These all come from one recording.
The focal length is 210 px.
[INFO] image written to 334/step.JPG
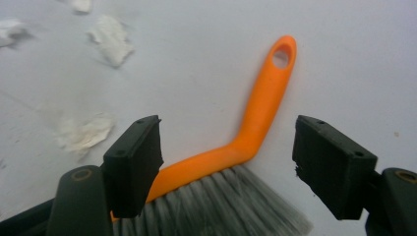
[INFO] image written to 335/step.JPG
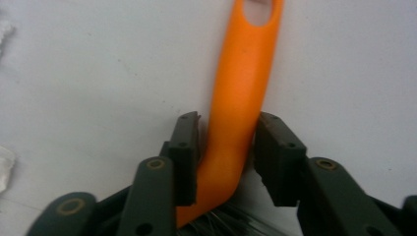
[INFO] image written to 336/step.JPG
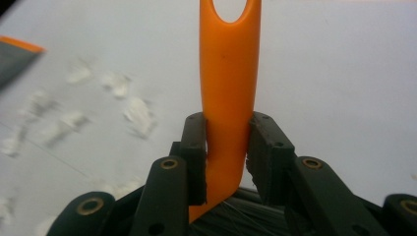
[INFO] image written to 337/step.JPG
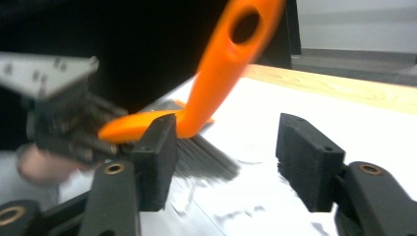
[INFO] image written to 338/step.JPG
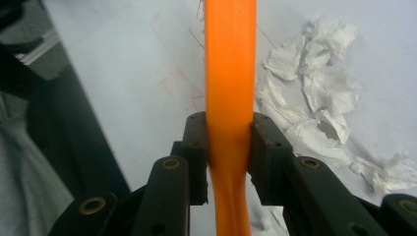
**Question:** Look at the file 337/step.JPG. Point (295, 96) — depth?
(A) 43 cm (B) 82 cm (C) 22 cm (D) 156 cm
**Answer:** A

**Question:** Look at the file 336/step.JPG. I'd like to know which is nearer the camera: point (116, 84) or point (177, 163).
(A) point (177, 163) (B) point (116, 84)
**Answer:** A

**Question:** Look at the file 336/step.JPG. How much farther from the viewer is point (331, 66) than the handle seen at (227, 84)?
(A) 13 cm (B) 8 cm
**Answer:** A

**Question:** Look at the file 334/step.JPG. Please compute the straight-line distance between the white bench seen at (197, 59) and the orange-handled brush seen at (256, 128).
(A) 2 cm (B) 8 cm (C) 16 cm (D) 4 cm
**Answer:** B

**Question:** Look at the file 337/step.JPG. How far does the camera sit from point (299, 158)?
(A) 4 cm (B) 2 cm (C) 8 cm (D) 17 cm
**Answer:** C

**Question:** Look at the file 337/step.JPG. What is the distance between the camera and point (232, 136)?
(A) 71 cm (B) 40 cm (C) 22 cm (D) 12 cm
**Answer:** B

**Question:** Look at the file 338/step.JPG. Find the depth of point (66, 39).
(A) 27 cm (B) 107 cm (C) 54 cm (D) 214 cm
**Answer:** A

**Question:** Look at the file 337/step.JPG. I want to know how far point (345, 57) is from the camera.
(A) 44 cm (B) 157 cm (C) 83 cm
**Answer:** B

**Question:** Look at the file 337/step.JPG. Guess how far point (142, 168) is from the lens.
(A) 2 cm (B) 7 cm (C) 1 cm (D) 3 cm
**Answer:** B

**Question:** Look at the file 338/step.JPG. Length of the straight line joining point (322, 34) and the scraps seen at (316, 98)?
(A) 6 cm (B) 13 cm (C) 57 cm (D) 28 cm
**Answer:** A

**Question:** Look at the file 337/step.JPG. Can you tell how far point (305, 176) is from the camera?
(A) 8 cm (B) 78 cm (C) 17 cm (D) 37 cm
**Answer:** A

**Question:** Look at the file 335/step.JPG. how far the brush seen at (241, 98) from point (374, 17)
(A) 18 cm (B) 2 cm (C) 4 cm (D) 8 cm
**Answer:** D

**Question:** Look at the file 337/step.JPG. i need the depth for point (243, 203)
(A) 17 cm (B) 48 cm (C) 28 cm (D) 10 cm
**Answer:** C

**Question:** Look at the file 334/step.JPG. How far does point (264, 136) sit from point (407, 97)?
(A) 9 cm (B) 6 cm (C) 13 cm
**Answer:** C

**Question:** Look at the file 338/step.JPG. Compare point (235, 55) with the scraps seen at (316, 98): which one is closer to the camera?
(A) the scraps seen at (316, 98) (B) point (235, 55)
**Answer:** B

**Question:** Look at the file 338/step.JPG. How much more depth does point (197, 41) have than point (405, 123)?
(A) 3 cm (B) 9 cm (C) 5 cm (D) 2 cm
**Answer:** C

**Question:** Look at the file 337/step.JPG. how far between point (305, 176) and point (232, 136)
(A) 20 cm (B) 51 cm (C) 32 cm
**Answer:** C

